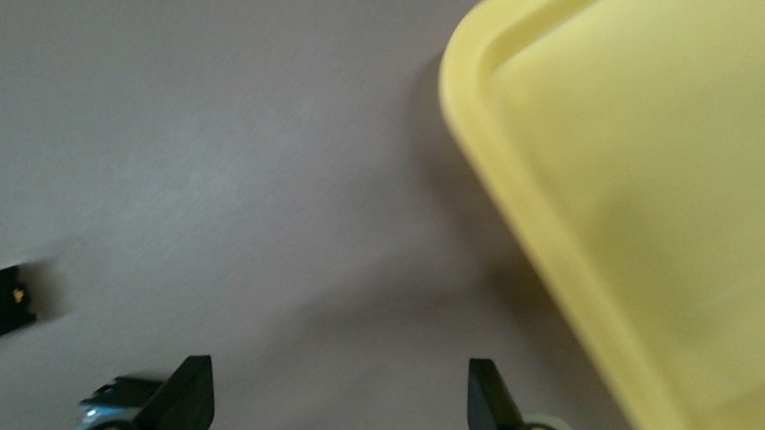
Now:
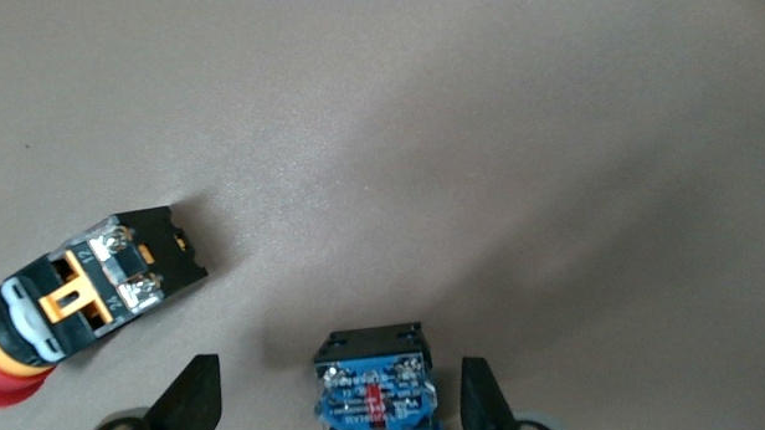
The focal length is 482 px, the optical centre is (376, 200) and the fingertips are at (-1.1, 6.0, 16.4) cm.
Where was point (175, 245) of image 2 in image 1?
[12, 298]
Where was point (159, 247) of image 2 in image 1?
out of view
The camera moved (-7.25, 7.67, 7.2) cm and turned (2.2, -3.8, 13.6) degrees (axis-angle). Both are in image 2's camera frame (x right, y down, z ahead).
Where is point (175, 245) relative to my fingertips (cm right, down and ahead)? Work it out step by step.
Same point in image 1: (12, 298)
Lens distortion: small
With the camera's turn undone = (12, 298) rotated by (-2.2, 3.8, -13.6) degrees = (89, 389)
Disparity in y = 389 − 245 = 144 px
Pixels from centre = 389 − 200 = 189 px
Depth = (focal length × move down − pixels from centre × move ahead) ÷ disparity = (482 × 7.67 − 189 × 7.2) ÷ 144 = (3696.94 − 1360.8) ÷ 144 = 2336.14 ÷ 144 = 16.2 cm
Right of the camera = (x − centre x) × depth ÷ focal length = (175 − 376) × 16.2 ÷ 482 = -6.8 cm
Down from the camera = (y − centre y) × depth ÷ focal length = (245 − 200) × 16.2 ÷ 482 = 1.5 cm
From the fingertips = (right, down, depth) − fingertips = (-6.8, 1.5, 16.2) − (-1.1, 6.0, 16.4) = (-5.7, -4.5, -0.2) cm
Between the fingers? no
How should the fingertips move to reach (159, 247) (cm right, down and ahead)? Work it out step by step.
Same point in image 1: out of view, so can't triangulate
Depth by eye ≈ 14.9 cm
Right of the camera = (x − centre x) × depth ÷ focal length = (159 − 376) × 14.9 ÷ 482 = -6.7 cm
Down from the camera = (y − centre y) × depth ÷ focal length = (247 − 200) × 14.9 ÷ 482 = 1.5 cm
From the fingertips = (right, down, depth) − fingertips = (-6.7, 1.5, 14.9) − (-1.1, 6.0, 16.4) = (-5.6, -4.5, -1.5) cm
Between the fingers? no
